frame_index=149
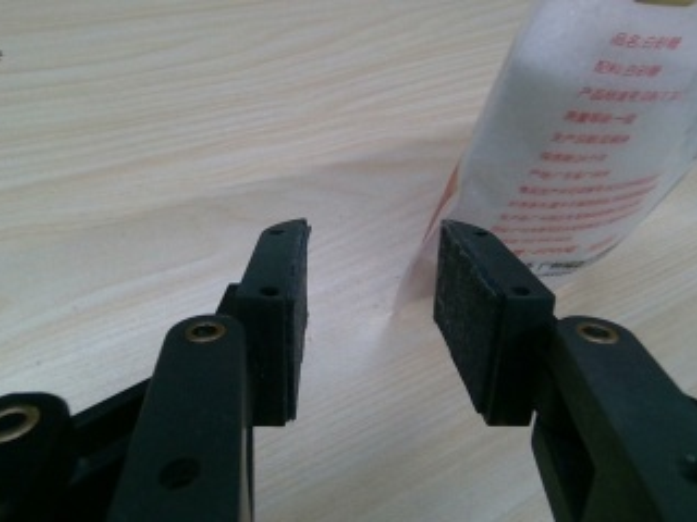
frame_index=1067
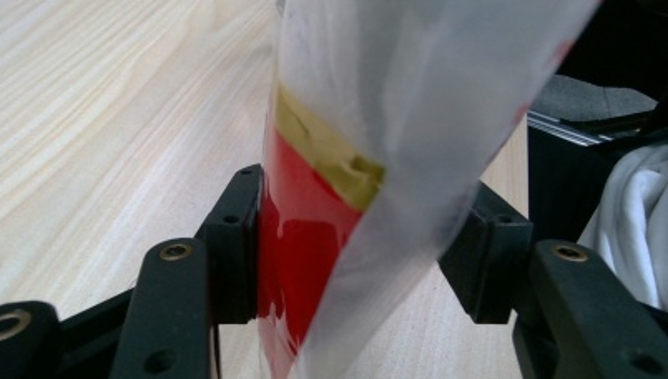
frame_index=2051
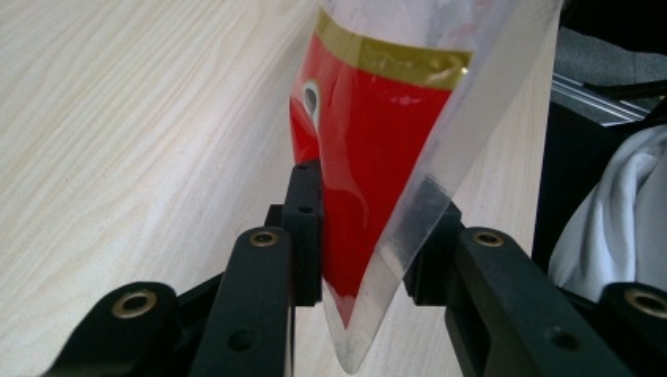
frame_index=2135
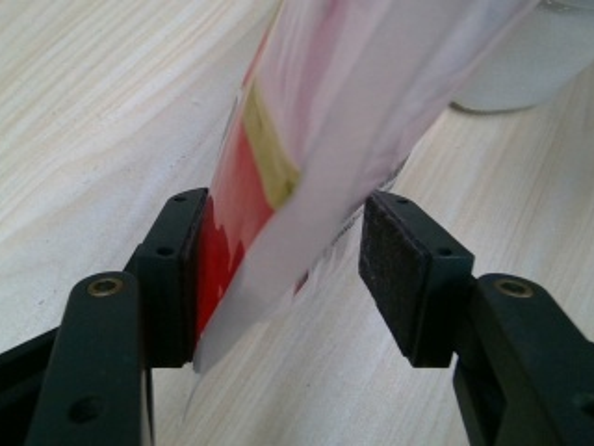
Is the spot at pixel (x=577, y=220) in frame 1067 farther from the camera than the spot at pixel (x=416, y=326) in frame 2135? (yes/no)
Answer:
Yes.
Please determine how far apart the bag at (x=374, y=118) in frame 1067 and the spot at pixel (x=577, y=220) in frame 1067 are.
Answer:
Roughly 317 millimeters.
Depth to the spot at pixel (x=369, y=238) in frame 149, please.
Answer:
Roughly 197 millimeters.
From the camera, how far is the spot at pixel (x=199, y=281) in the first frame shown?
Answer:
Roughly 173 millimeters.
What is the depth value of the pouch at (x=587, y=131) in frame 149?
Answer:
Roughly 108 millimeters.
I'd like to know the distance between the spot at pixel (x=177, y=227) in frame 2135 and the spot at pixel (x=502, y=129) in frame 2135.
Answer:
Roughly 201 millimeters.
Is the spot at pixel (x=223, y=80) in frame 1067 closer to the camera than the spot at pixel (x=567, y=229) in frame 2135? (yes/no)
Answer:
No.
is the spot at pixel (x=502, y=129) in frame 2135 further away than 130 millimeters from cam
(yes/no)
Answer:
Yes.
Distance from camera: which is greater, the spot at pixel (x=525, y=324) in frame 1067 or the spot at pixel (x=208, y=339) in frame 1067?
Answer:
The spot at pixel (x=525, y=324) in frame 1067.
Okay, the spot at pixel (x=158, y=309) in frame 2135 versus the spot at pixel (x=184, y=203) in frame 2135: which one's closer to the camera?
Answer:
The spot at pixel (x=158, y=309) in frame 2135.
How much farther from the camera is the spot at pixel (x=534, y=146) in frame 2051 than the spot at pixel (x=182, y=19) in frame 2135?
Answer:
50 millimeters.
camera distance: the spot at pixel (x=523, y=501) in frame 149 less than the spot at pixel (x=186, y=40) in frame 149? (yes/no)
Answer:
Yes.
